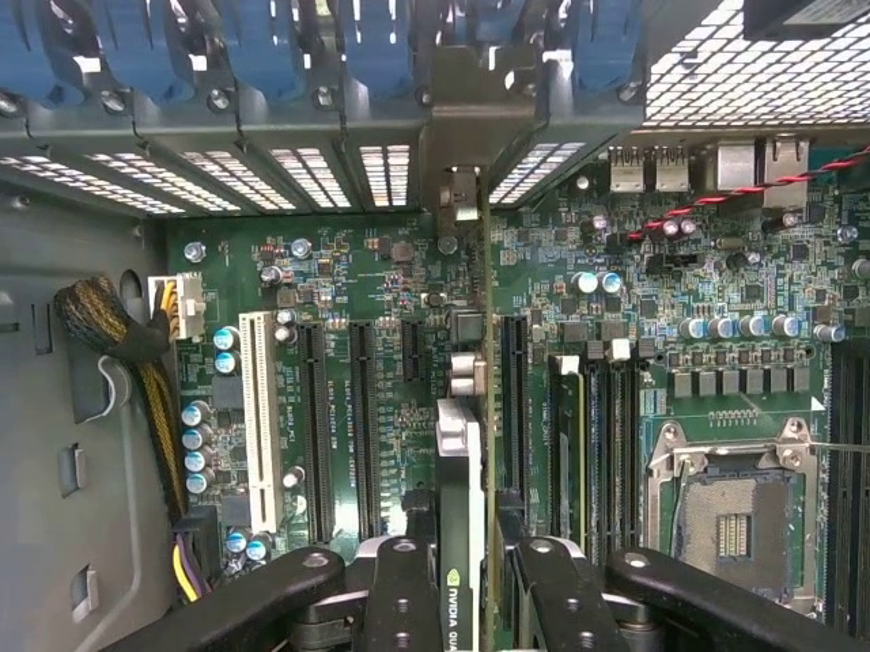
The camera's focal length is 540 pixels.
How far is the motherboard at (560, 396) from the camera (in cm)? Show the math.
Physical size ≈ 27.6 cm
Edges: (181, 396), (831, 396)
Size in the image = 831 - 181 = 650 px
Depth = focal length × physical size / size in the image = 540 × 27.6 / 650 = 22.9 cm
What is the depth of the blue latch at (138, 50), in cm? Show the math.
Physical size ≈ 1.3 cm
Edges: (108, 59), (183, 38)
Size in the image = √((183 - 108)² + (59 - 38)²) = 78 px
Depth = focal length × physical size / size in the image = 540 × 1.3 / 78 = 9.0 cm
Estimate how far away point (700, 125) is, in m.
0.18
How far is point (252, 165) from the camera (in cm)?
13.1
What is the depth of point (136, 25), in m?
0.09
